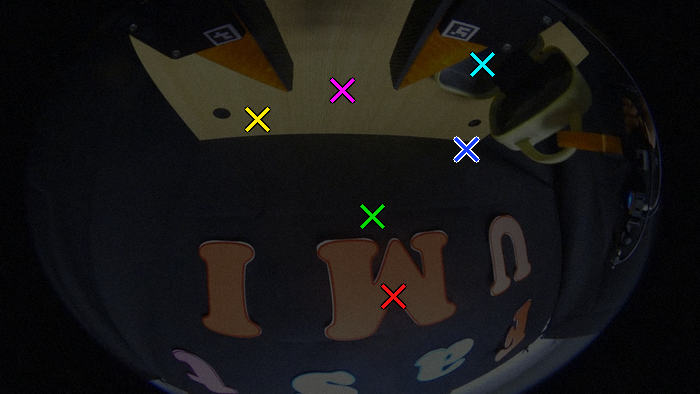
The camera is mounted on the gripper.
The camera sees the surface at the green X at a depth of 54.0 cm.
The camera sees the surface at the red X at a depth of 47.1 cm.
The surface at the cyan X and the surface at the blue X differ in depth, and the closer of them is the surface at the cyan X.
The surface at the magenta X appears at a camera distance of 45.7 cm.
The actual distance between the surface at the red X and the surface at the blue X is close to 61.8 cm.
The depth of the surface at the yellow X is 52.4 cm.
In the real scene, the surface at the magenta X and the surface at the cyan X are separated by 34.9 cm, point to point.
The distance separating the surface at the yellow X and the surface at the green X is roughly 43.4 cm.
